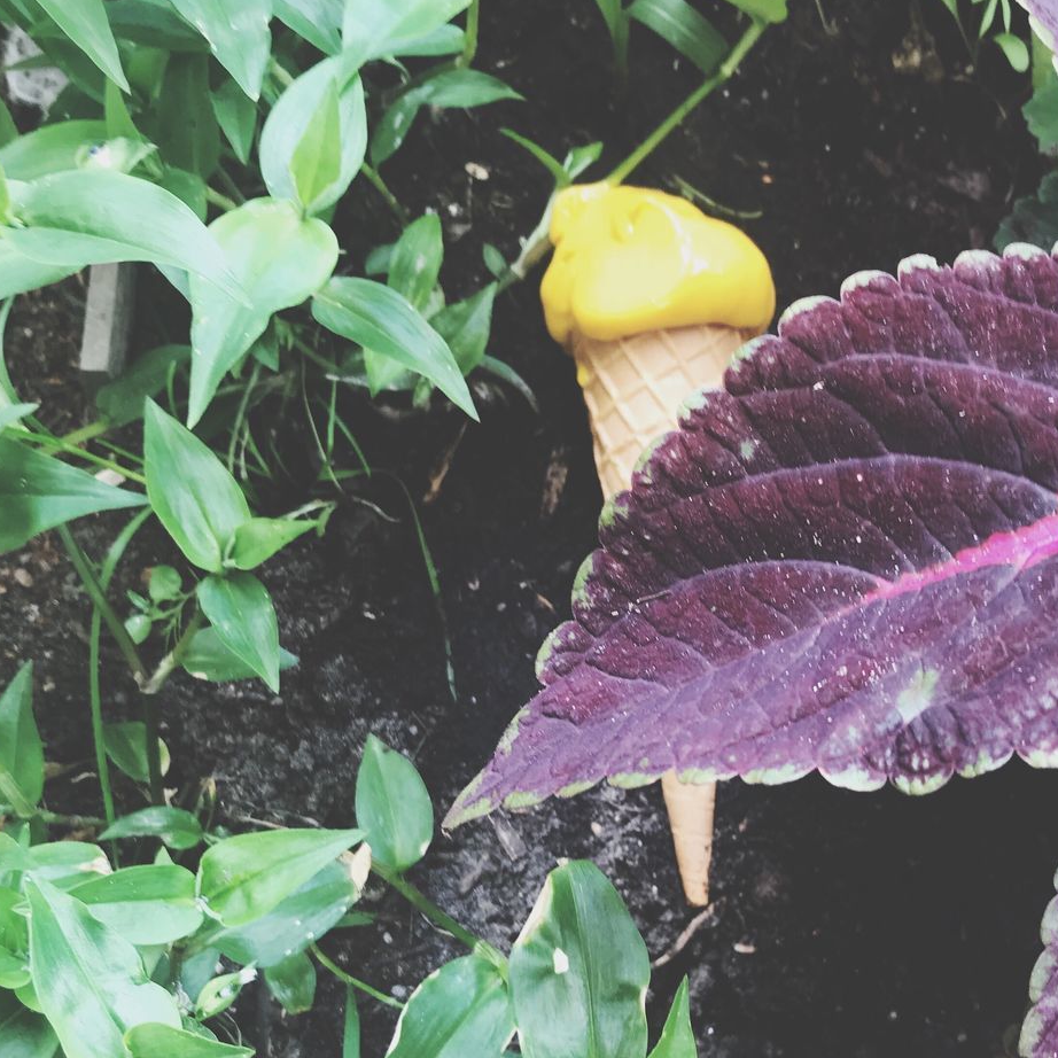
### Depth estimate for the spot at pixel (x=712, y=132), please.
approximately 48.7cm

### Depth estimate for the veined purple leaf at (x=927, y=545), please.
approximately 34.0cm

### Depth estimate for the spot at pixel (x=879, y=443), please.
approximately 34.3cm

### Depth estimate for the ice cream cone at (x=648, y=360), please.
approximately 43.7cm

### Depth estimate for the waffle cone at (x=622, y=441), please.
approximately 44.6cm

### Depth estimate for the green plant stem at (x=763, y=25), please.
approximately 47.0cm

